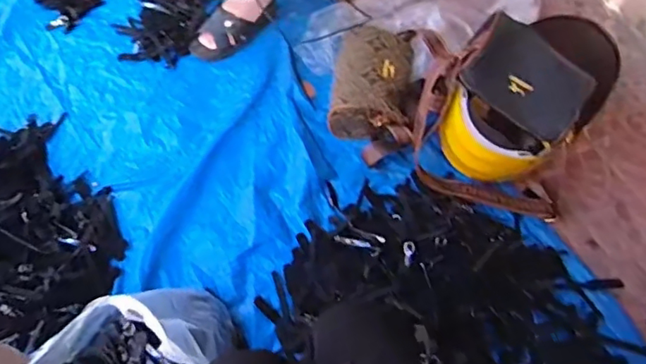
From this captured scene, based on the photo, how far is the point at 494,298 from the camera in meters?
0.973

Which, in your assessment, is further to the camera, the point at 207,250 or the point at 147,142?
the point at 147,142

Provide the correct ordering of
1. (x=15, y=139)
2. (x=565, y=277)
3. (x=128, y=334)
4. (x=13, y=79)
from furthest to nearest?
(x=13, y=79) > (x=15, y=139) > (x=565, y=277) > (x=128, y=334)

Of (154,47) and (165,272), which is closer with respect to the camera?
(165,272)

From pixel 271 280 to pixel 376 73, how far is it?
1.484ft

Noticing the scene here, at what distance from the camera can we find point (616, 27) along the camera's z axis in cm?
135.6

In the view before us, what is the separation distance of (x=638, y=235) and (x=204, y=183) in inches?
34.06

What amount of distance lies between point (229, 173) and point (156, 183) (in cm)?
14.6

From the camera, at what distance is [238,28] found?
126.1 cm

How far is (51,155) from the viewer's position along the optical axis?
1.179m

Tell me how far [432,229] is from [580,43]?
0.431 metres

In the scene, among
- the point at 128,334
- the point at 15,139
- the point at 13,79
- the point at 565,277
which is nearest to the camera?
the point at 128,334

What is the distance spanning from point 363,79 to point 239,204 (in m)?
0.346

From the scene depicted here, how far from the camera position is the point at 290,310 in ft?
3.230

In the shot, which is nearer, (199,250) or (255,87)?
(199,250)

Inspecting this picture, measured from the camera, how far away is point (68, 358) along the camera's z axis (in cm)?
80.6

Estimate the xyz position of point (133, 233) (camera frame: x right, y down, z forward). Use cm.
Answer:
(-36.1, 9.9, 105.4)

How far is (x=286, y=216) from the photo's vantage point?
3.521ft

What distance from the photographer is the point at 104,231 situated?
1.048 m

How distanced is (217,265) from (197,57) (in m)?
0.529

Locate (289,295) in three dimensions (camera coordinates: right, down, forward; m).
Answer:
(-0.060, 0.206, 0.997)

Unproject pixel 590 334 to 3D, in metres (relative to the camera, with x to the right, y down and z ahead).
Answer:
(0.460, 0.261, 0.948)

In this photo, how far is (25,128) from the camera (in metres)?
1.180
